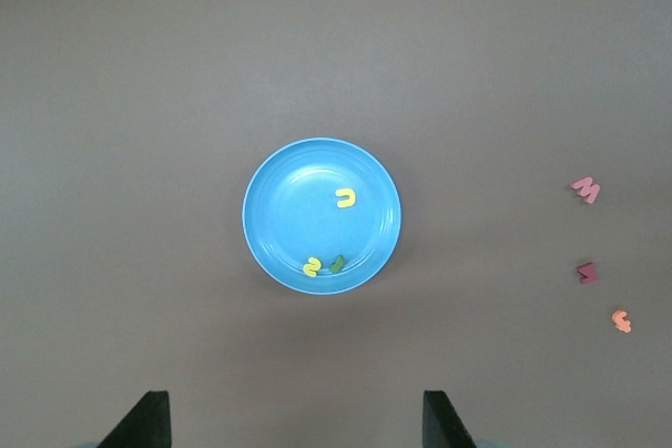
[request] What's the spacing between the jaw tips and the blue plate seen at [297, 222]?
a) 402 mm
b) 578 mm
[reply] a)
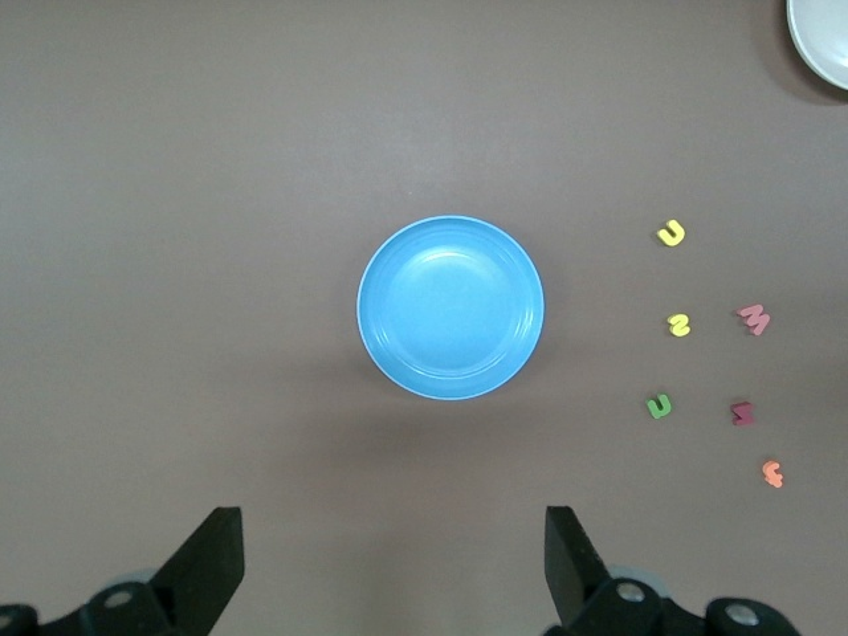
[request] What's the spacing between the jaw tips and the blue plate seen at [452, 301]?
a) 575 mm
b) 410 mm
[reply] b)
